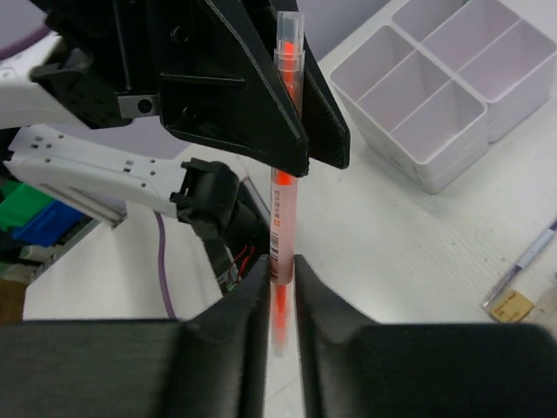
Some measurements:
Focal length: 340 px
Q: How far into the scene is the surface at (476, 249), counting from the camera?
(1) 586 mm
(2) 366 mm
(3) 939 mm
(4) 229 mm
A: (2)
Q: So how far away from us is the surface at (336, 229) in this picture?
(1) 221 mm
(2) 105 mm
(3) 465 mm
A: (3)
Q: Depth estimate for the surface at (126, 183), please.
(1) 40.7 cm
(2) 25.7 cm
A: (1)
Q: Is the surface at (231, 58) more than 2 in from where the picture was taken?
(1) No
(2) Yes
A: (2)
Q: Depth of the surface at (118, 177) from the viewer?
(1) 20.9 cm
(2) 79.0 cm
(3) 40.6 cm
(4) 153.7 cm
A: (3)
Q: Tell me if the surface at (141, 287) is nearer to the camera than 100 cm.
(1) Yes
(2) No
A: (1)
